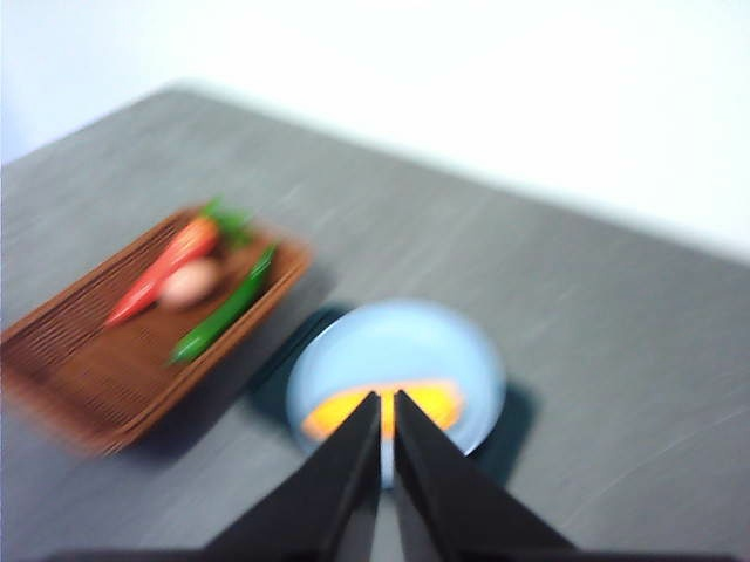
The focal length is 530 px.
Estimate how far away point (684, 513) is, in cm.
45.6
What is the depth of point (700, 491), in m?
0.472
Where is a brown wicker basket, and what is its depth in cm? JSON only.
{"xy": [97, 385], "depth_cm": 51.6}
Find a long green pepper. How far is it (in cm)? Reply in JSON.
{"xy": [206, 333], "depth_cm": 52.6}
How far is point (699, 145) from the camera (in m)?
0.649
